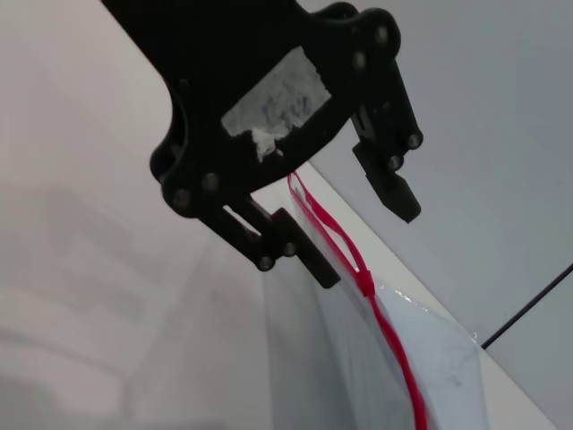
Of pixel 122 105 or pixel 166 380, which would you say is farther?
pixel 122 105

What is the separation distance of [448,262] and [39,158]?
335 mm

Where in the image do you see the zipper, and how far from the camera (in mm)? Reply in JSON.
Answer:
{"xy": [394, 350], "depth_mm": 411}

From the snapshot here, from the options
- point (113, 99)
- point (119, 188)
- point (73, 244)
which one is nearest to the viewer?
point (73, 244)

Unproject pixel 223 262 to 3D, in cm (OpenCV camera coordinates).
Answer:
(-5.0, 3.3, 39.4)

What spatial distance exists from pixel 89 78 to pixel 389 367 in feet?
1.164

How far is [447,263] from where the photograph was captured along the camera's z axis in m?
0.474

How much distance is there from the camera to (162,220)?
1.298 feet

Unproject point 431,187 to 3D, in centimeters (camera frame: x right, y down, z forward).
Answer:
(12.0, -2.5, 47.1)

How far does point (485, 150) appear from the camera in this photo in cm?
43.1

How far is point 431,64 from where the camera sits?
44.8 centimetres

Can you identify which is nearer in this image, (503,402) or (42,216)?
(42,216)

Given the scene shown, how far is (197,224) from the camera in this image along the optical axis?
411 millimetres

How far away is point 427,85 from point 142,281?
10.99 inches

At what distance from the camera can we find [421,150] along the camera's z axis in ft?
1.541

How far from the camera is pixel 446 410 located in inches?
15.33

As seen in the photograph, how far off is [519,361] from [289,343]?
0.207 meters

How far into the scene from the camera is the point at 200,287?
366 mm
